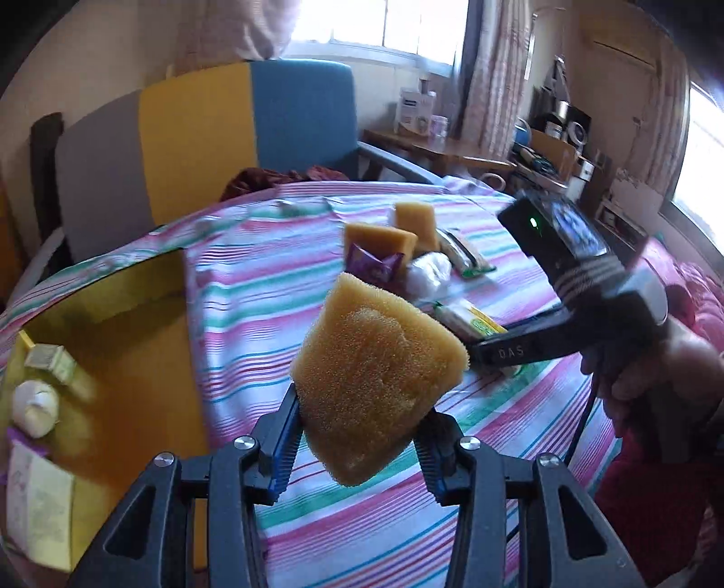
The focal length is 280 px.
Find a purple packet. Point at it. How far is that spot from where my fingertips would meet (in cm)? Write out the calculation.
Where the fingertips would meet: pixel (355, 388), depth ~ 13.1 cm
Purple packet: pixel (378, 272), depth ~ 27.6 cm
Forward = object depth - fingertip depth = 27.6 - 13.1 = 14.5 cm
Right of the fingertips ~ 2.3 cm
Down from the fingertips ~ -7.8 cm
Total distance = sqrt(forward**2 + right**2 + down**2) = sqrt(14.5**2 + 2.3**2 + (-7.8)**2) = 16.6 cm
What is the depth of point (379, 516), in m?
0.142
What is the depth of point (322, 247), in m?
0.356
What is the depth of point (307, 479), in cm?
15.7
